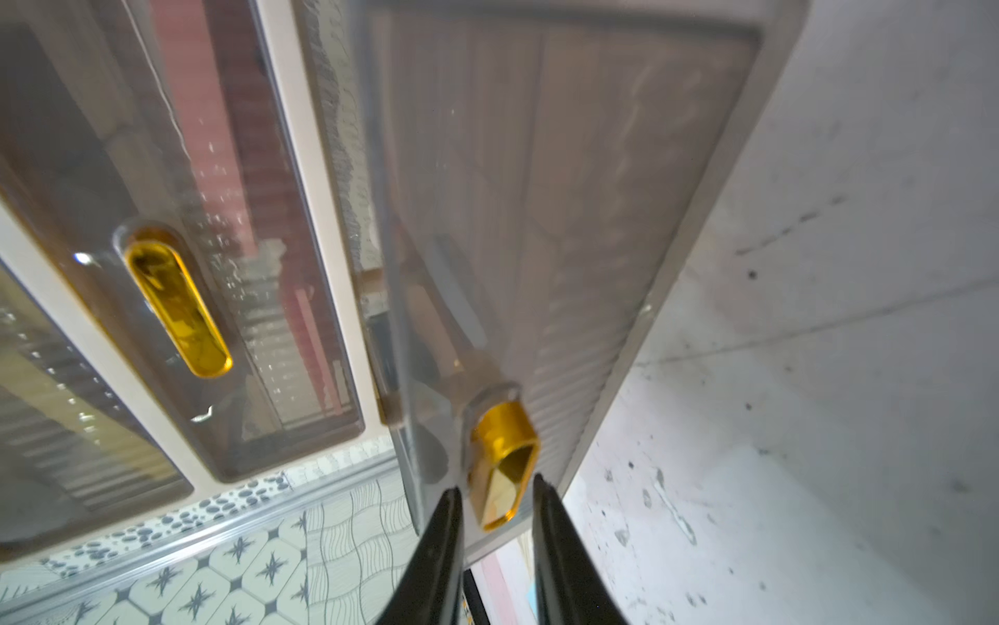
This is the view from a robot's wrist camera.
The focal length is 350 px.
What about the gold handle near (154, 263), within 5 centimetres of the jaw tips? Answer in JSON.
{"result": false}

